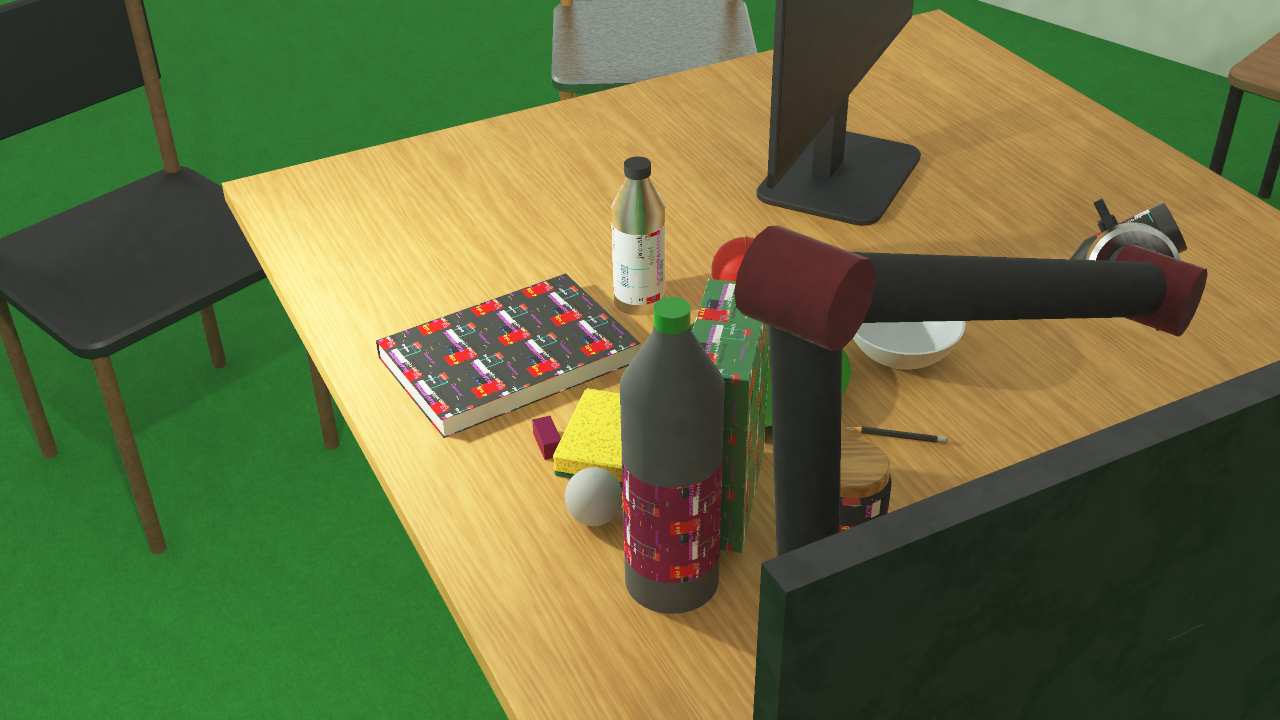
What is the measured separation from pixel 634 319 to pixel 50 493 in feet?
4.87

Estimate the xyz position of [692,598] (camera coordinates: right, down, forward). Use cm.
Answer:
(4.8, 21.7, 129.1)

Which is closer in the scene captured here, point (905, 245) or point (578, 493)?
point (578, 493)

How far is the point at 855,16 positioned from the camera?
1.78 m

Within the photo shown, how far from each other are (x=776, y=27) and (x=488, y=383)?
0.49 m

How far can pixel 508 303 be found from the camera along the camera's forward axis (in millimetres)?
1651

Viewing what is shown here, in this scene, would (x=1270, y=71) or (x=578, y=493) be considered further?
(x=1270, y=71)

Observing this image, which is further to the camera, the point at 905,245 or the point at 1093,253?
the point at 905,245

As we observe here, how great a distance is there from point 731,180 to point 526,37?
242.6 centimetres

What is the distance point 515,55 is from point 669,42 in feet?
3.67

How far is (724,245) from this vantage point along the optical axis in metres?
1.67

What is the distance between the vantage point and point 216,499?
2614mm

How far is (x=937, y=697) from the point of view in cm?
70.6

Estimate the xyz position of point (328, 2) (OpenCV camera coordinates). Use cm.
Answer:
(-96.8, -111.1, 441.6)

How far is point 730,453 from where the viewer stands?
4.216 ft

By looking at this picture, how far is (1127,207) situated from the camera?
1.85 metres

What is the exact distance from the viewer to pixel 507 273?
5.728 ft

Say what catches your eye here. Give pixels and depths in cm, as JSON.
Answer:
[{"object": "monitor", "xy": [818, 98], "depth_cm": 172.5}, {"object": "bottle", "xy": [638, 241], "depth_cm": 160.9}]
